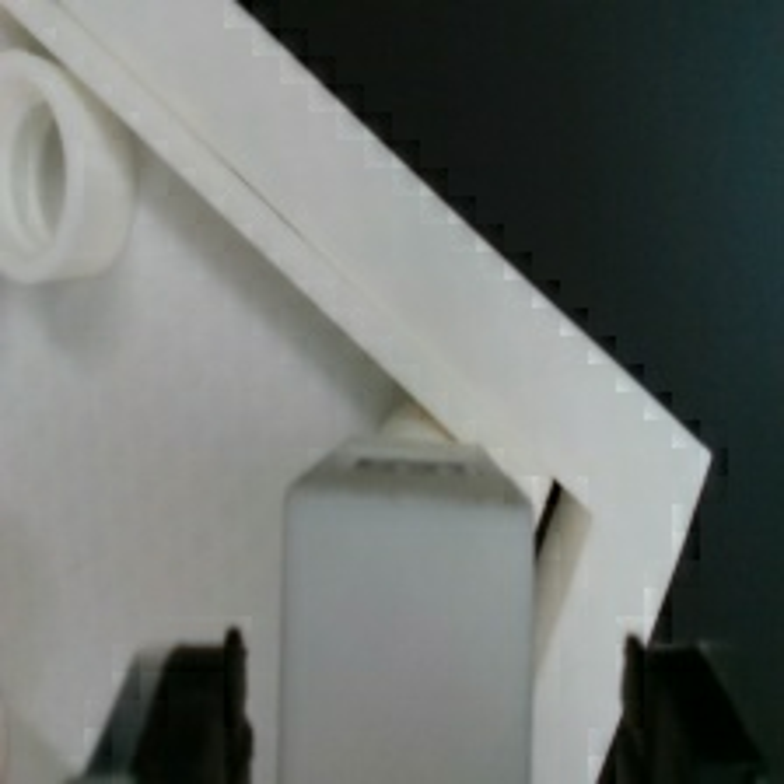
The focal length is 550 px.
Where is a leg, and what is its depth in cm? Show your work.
Position in the image: (411, 596)
Endpoints: (285, 600), (530, 600)
Apparent size = 530 - 285 = 245 px
Actual size: about 2.9 cm
Depth = focal length * actual size / apparent size = 550 * 2.9 / 245 = 6.5 cm
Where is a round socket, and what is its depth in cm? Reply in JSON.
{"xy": [43, 176], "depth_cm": 15.7}
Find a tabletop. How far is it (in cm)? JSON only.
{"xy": [663, 222], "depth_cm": 14.9}
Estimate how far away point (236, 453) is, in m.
0.164
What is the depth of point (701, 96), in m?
0.146
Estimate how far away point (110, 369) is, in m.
0.167
